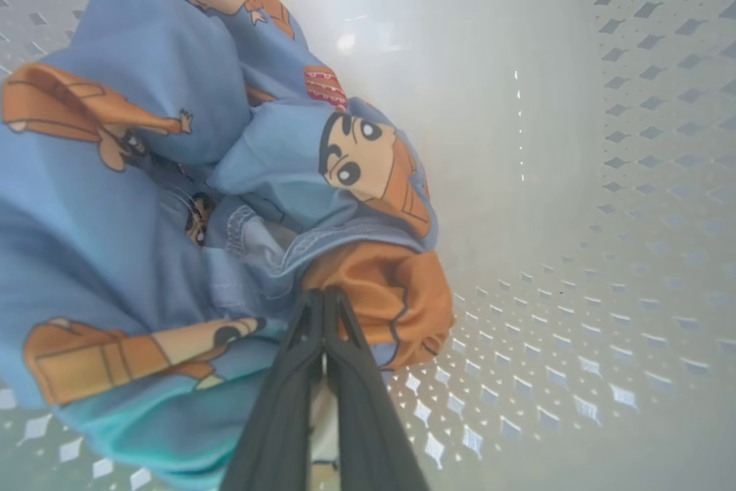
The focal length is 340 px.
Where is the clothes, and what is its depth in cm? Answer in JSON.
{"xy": [103, 226], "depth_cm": 8.4}
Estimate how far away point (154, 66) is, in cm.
9.6
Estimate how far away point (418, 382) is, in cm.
12.4
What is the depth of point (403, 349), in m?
0.095
